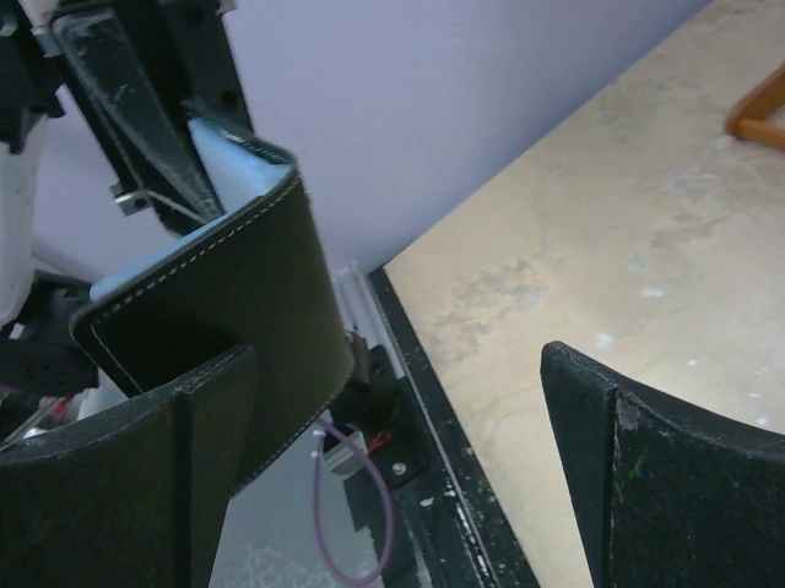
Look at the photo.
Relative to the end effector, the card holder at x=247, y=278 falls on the left.
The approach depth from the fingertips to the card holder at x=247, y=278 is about 6 millimeters.
